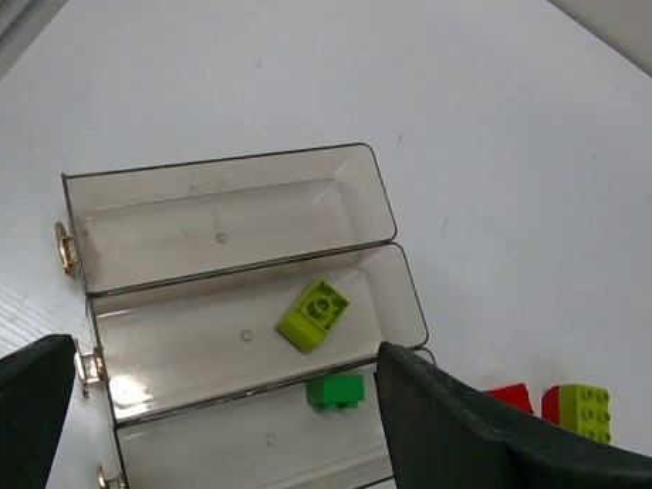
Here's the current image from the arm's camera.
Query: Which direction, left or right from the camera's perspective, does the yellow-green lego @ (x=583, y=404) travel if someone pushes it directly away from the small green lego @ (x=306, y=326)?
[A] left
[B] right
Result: [B] right
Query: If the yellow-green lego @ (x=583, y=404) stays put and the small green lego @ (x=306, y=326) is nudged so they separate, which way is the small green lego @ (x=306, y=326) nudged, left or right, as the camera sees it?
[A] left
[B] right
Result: [A] left
